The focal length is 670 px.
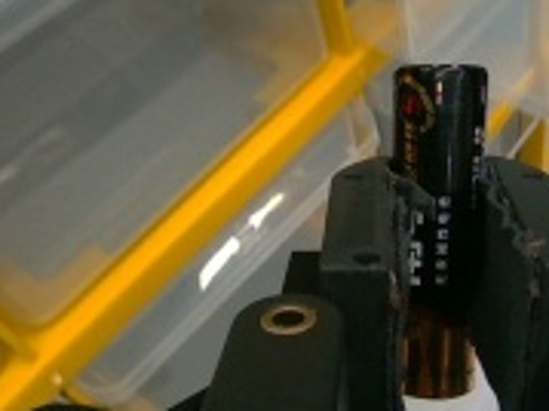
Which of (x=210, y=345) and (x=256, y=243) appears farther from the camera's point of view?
(x=210, y=345)

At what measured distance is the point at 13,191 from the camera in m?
0.15

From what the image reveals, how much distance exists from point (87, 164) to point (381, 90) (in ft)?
0.33

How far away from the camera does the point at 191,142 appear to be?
17.9 centimetres

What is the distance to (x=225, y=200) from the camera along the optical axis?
0.614ft

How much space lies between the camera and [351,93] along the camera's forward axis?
210 millimetres

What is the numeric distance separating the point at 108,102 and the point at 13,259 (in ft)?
0.13

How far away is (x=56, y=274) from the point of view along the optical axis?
16.6 centimetres

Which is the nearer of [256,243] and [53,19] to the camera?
[53,19]

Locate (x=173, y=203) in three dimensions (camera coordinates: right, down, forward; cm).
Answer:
(-2.6, 0.0, 18.3)

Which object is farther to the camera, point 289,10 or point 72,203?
point 289,10

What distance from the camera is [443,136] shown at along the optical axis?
8.4 cm

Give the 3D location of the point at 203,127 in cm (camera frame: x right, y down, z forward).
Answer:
(-1.8, -2.1, 18.0)

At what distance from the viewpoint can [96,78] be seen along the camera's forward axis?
0.15 metres

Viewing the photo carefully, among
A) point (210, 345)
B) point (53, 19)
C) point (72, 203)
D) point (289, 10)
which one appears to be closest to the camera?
point (53, 19)

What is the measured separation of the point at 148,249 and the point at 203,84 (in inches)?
1.77

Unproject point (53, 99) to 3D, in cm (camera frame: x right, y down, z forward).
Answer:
(-4.5, -2.2, 14.6)

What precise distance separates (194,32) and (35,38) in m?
0.04

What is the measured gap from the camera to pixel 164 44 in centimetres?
16.0

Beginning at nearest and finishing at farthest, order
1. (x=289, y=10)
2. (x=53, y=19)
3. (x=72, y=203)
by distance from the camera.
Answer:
(x=53, y=19)
(x=72, y=203)
(x=289, y=10)

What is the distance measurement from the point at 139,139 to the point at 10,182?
0.03 metres

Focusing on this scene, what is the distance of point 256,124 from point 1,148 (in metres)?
0.07

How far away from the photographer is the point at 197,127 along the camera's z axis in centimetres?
17.8
